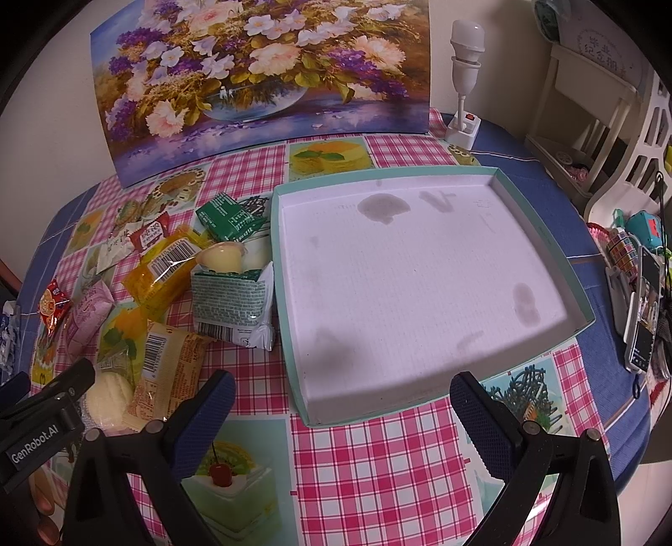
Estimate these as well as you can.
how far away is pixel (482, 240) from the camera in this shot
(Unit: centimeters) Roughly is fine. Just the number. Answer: 24
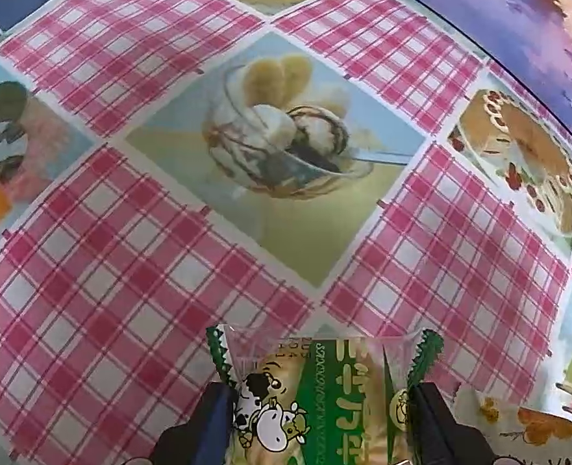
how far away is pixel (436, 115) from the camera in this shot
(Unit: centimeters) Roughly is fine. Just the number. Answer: 22
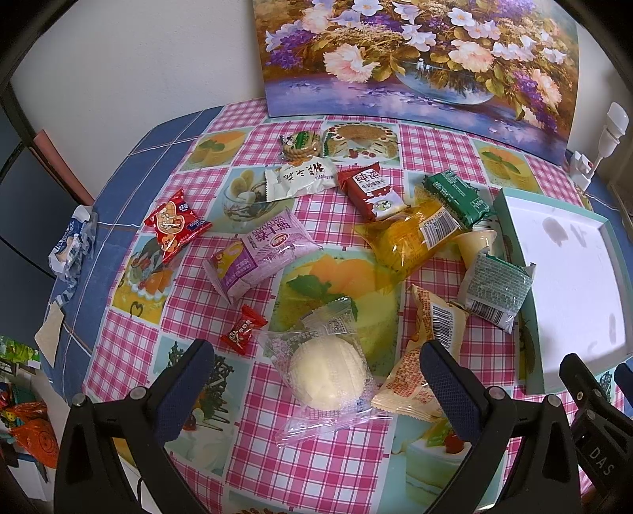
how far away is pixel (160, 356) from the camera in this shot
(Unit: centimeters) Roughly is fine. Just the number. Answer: 21
